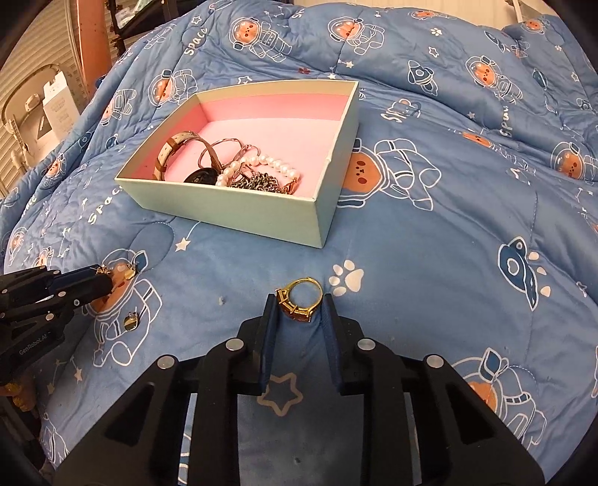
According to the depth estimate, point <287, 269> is 5.3 in from the camera.
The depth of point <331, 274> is 5.0 in.
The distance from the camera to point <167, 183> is 5.3 in.
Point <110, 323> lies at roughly 4.6 in from the camera.
